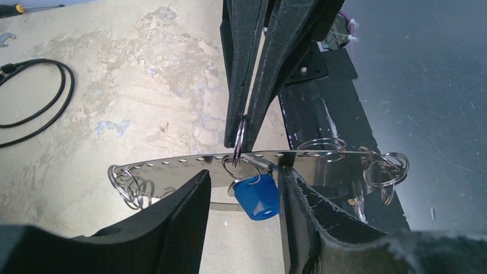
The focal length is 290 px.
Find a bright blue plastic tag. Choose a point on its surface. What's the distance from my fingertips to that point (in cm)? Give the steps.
Where the fingertips would meet: pixel (247, 172), depth: about 14.8 cm
Bright blue plastic tag: pixel (256, 193), depth: about 14.1 cm
Ahead = object depth - fingertip depth = 14.1 - 14.8 = -0.7 cm
Right of the fingertips: about 0.4 cm
Down from the fingertips: about 0.9 cm
Distance = sqrt(ahead^2 + right^2 + down^2) = sqrt((-0.7)^2 + 0.4^2 + 0.9^2) = 1.2 cm
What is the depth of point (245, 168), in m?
0.14
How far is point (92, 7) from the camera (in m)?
0.62
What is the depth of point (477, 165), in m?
0.35
